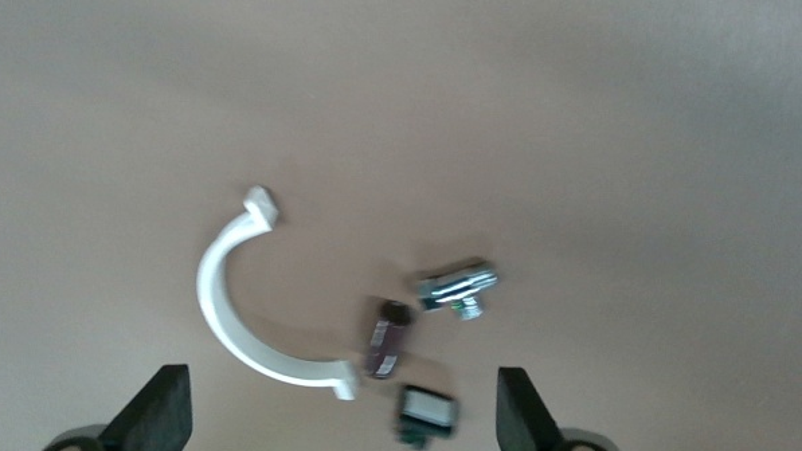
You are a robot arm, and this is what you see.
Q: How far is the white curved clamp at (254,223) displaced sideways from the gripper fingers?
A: That's 8.0 cm left.
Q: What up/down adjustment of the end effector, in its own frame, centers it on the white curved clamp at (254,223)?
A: Move the gripper 2.4 cm up.
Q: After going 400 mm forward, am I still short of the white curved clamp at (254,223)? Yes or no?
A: no
